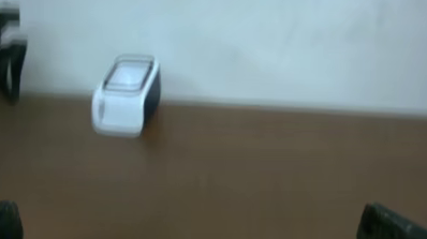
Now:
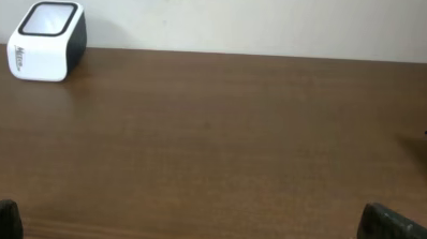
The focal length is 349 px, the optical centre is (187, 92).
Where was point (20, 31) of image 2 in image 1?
[104, 87]
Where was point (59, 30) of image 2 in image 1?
[138, 86]
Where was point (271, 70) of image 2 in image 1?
[342, 129]
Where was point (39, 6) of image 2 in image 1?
[120, 64]
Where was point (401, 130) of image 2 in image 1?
out of view
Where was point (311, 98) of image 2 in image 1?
[386, 161]
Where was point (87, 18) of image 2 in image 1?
[162, 75]
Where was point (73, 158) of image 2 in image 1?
[149, 210]
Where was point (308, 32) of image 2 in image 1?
[381, 91]
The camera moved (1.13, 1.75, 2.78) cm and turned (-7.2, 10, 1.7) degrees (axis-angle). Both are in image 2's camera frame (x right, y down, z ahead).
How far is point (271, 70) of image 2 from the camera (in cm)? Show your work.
In image 1: (342, 129)
Lens distortion: small
Corrected for the turn = (342, 129) rotated by (7.2, -10, -1.7) degrees = (273, 81)
Shift in y = 81 - 70 = 11 px
Pixels from centre = 81 - 92 = -11 px
Depth = (focal length * move down - pixels from centre * move ahead) / shift = (349 * 1.75 - (-11) * 2.78) / 11 = (610.75 - (-30.58)) / 11 = 641.33 / 11 = 58.3 cm
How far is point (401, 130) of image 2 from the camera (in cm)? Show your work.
In image 1: out of view, so can't triangulate
Depth by eye ~ 43.2 cm
